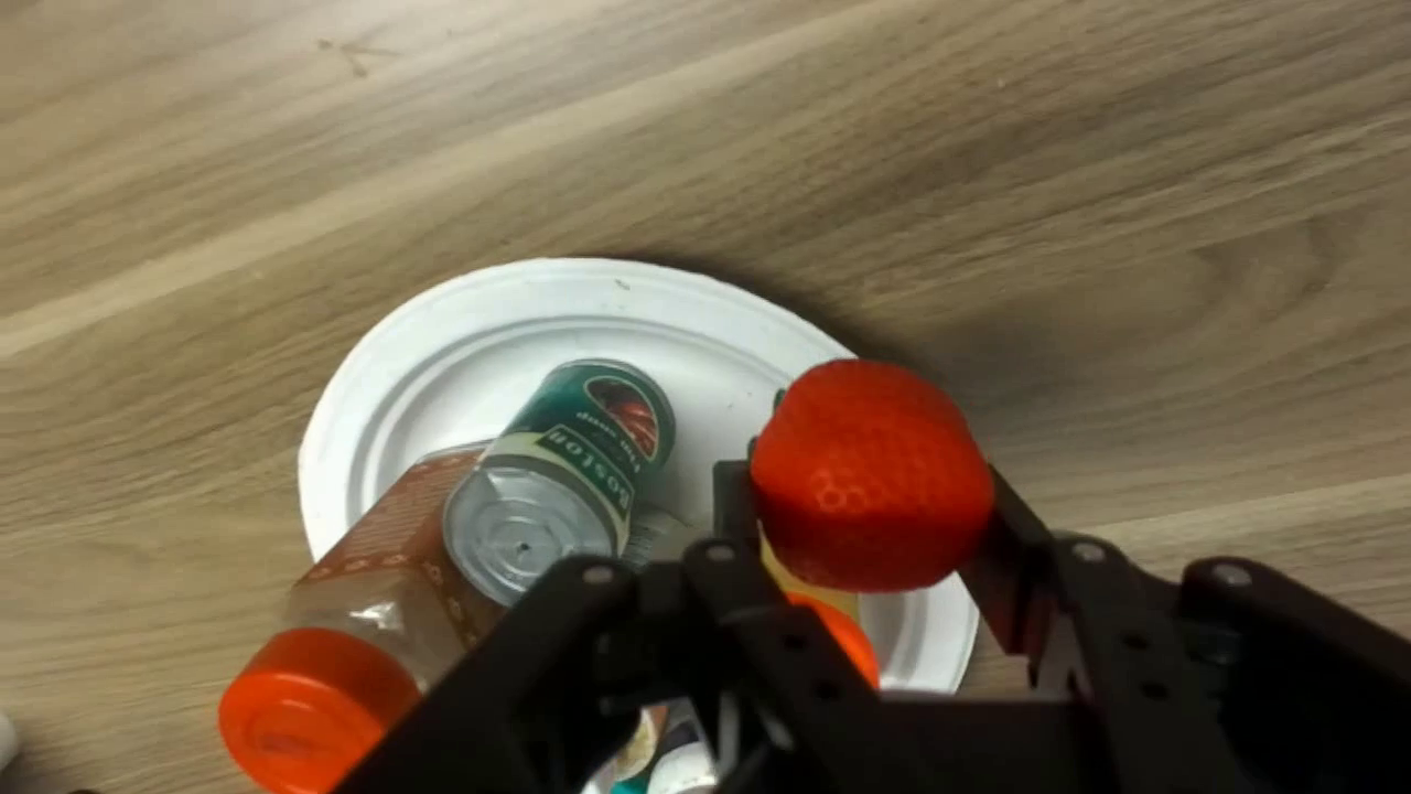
### Work out which of the orange lid @ (321, 693) and the plate is closer to the camera.
the orange lid

### What would you say the width of the red strawberry is?
Close to 4.3cm.

### Could you tell me how long the can @ (541, 503) is in the real world?
It's about 7.8cm long.

### Looking at the picture, what's the actual width of the can @ (541, 503)?
Looks like 4.0cm.

